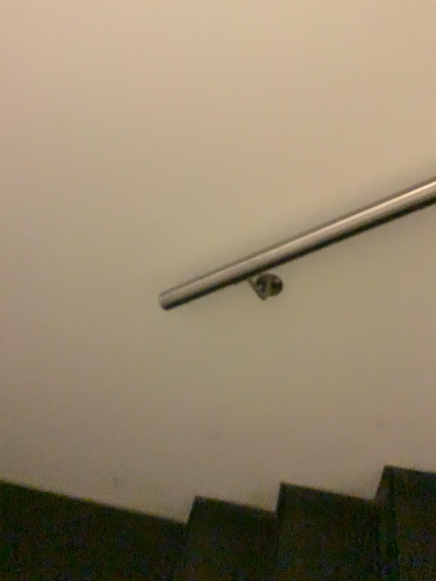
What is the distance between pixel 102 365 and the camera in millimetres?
1328

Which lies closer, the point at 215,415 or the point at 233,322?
the point at 233,322

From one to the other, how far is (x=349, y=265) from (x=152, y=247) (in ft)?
1.39

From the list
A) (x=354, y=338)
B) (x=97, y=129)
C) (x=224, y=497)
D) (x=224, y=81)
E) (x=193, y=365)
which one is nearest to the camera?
(x=224, y=81)

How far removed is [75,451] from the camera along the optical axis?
160 cm

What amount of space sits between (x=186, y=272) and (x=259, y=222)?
0.21m

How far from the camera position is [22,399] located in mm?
1496

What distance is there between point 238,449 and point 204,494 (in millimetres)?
290

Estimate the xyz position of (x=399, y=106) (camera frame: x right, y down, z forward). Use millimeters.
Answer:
(301, -293, 808)

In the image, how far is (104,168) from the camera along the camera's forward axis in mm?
993

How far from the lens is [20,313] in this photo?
128 cm

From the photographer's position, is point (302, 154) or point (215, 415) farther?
point (215, 415)

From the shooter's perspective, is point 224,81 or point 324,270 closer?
point 224,81

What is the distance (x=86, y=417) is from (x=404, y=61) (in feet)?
4.07

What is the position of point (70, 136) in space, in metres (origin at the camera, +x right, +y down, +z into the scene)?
(-0.29, -0.29, 0.97)

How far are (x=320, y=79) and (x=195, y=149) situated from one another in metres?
0.26

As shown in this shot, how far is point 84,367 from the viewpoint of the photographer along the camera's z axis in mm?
1350

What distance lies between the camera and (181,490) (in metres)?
1.60

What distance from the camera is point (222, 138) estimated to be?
2.97 feet

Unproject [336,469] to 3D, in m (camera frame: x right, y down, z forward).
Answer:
(0.33, 0.52, 1.37)

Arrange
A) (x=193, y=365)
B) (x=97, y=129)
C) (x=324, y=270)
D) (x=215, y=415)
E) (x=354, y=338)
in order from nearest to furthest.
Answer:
1. (x=97, y=129)
2. (x=324, y=270)
3. (x=354, y=338)
4. (x=193, y=365)
5. (x=215, y=415)

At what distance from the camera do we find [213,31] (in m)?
0.81

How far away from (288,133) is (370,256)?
30 centimetres
